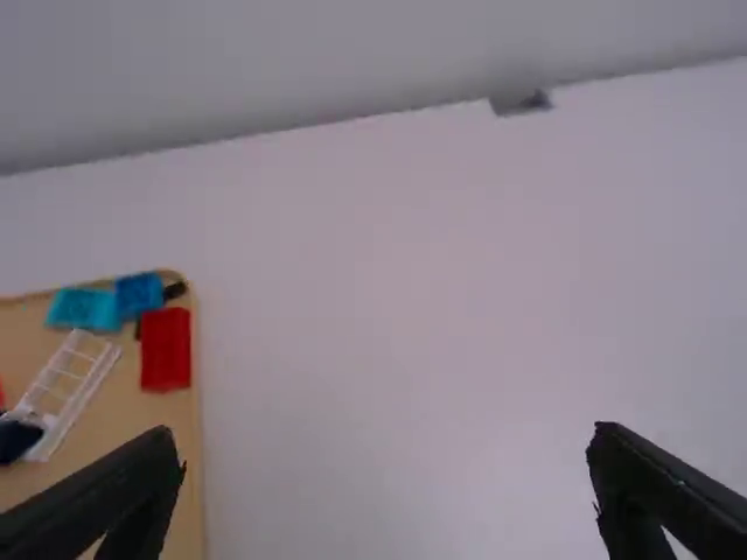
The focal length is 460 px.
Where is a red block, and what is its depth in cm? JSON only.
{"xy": [165, 327], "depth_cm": 36.6}
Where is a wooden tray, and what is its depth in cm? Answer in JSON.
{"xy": [120, 411], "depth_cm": 35.7}
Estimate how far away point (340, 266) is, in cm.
41.1
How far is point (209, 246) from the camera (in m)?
0.42
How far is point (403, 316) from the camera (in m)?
0.39
